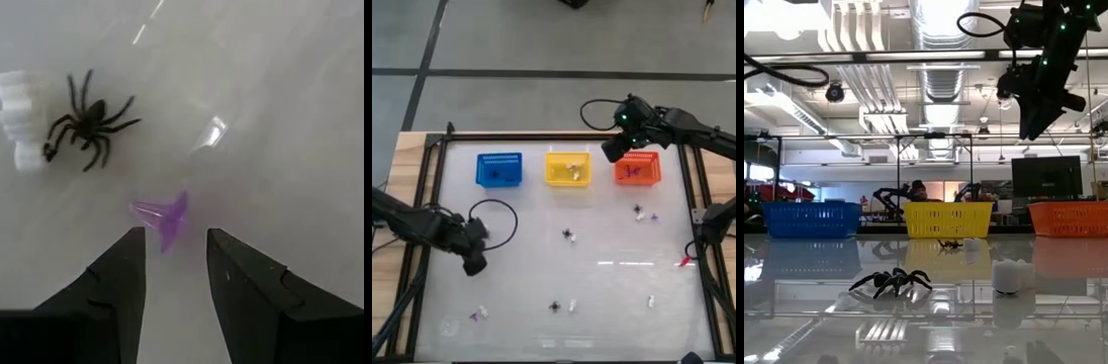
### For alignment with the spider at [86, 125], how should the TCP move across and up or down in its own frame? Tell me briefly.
Approximately 3.3 centimeters to the left and 3.5 centimeters up.

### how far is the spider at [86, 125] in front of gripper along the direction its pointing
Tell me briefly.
Something like 2.4 centimeters.

